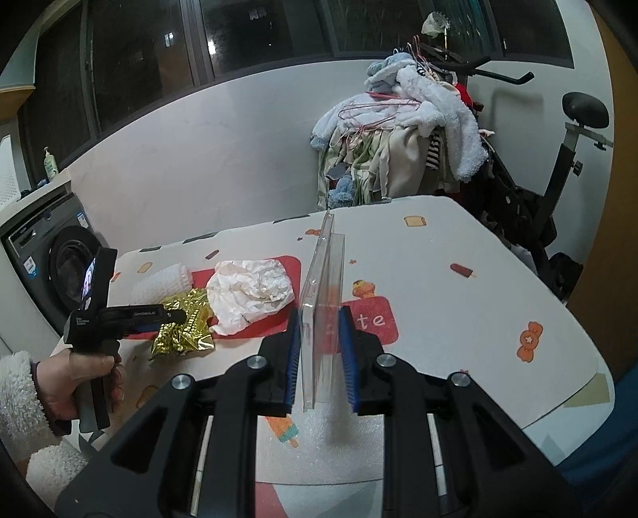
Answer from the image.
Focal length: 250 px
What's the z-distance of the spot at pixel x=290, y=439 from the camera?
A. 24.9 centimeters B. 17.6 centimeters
B
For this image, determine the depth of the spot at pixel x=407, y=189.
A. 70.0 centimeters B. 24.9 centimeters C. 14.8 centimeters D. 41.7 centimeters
A
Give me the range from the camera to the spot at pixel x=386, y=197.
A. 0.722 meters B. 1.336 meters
A
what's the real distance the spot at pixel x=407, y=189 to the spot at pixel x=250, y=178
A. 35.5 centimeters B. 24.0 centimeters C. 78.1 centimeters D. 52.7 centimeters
C
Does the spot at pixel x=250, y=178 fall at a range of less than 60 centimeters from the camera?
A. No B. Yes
A
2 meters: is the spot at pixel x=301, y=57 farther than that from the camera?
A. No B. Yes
A
